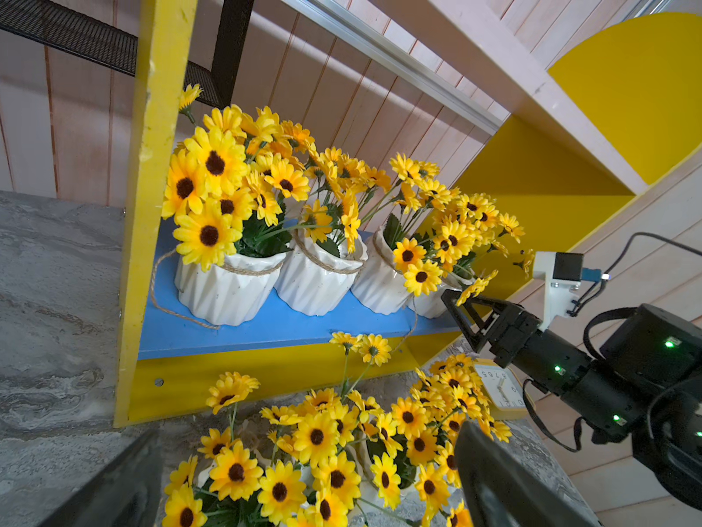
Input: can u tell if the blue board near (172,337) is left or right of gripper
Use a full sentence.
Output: Horizontally, the blue board near (172,337) is offset from the gripper to the left.
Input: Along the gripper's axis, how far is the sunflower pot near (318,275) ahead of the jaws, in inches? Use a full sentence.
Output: The forward distance from the fingertips along the gripper's axis to the sunflower pot near (318,275) is 7.9 inches.
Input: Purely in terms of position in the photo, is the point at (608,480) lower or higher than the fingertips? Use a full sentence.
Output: The point at (608,480) is lower in the photo.
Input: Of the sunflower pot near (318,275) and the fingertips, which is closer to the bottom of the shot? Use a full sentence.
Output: The fingertips are closer to the bottom edge than the sunflower pot near (318,275).
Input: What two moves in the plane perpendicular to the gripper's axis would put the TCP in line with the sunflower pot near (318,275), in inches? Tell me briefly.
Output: The gripper should go 0.3 inches right and 2.0 inches down.
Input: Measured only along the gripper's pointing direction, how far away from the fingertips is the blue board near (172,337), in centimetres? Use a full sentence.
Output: The fingertips would draw level with the blue board near (172,337) after a forward move of 13.5 centimetres.
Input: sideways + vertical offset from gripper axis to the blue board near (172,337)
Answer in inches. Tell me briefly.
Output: It's 4.5 inches left and 2.8 inches down.
